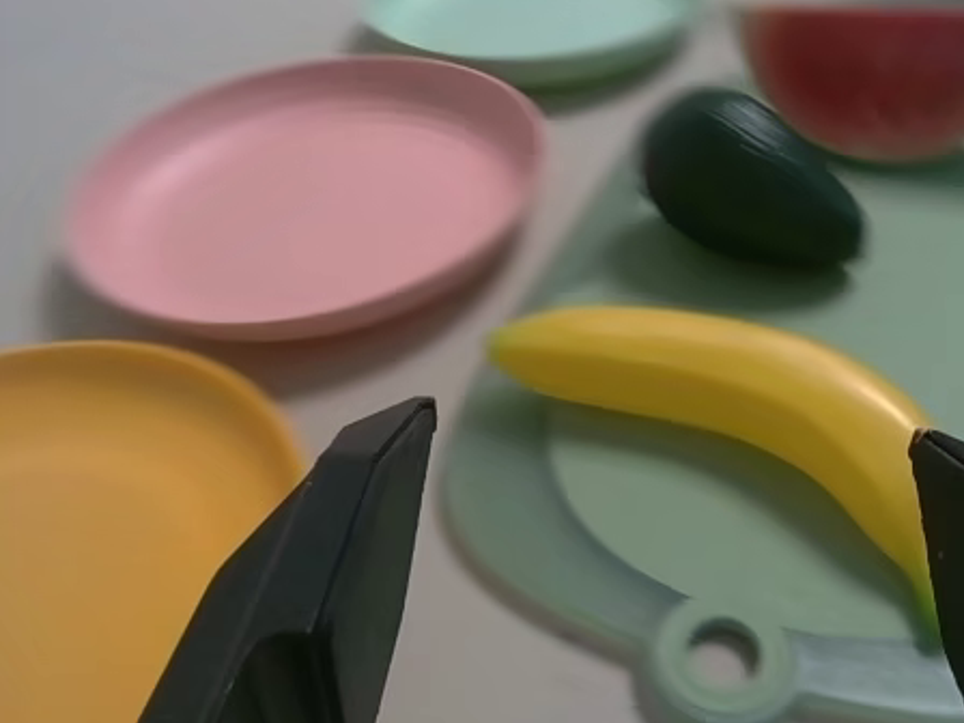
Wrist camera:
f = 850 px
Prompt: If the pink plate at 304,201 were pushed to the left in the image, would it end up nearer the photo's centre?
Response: no

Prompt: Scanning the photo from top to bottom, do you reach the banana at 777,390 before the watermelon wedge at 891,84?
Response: no

